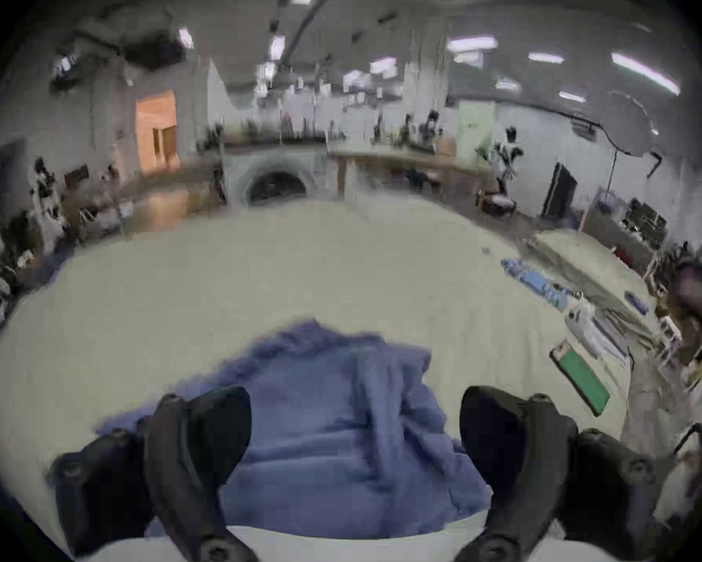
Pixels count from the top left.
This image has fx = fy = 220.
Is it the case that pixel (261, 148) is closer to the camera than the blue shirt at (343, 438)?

nope

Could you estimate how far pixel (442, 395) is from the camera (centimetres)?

Approximately 24.6 centimetres.

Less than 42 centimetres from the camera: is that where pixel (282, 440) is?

yep

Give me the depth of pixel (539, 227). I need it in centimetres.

309.0 centimetres or so.

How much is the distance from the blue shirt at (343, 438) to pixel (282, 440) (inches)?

Close to 2.3 inches.

